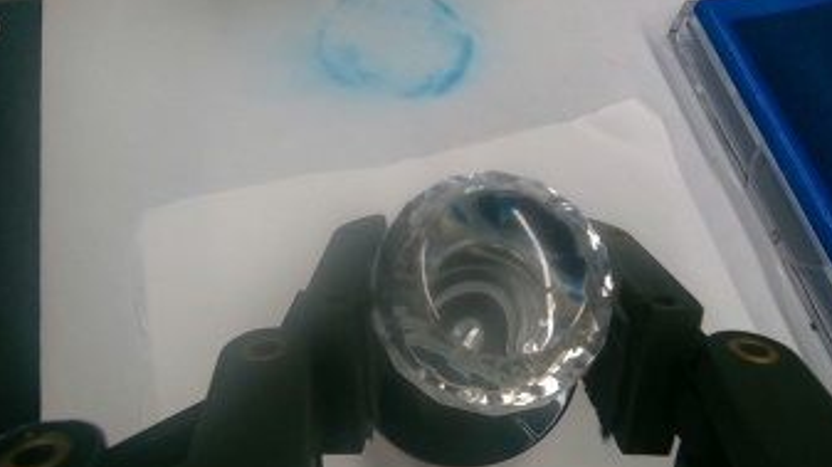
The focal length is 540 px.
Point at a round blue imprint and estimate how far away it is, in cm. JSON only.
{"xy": [396, 45], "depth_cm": 16.7}
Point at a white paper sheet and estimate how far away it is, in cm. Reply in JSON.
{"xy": [233, 243], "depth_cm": 14.2}
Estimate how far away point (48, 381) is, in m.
0.129
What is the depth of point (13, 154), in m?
0.175
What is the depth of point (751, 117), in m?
0.147
